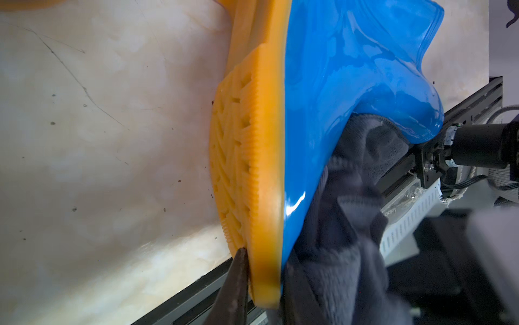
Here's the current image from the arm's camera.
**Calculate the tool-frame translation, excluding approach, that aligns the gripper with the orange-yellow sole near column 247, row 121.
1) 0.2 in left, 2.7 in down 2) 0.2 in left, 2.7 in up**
2)

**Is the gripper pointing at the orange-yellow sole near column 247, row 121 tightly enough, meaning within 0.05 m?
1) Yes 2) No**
2)

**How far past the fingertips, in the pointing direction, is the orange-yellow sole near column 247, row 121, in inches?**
0.3 in

